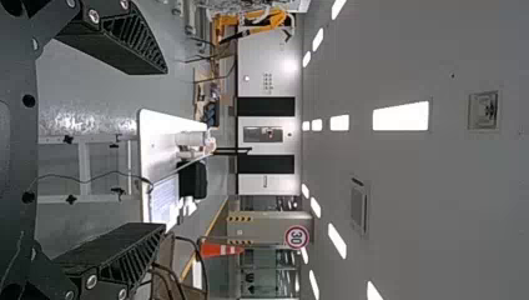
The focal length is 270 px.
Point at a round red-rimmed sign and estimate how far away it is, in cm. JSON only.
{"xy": [296, 238], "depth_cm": 519.6}
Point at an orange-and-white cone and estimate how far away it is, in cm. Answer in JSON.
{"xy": [217, 250], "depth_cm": 473.0}
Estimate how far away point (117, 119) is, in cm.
225.1
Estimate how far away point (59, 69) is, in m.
1.644
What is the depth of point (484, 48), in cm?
183.1
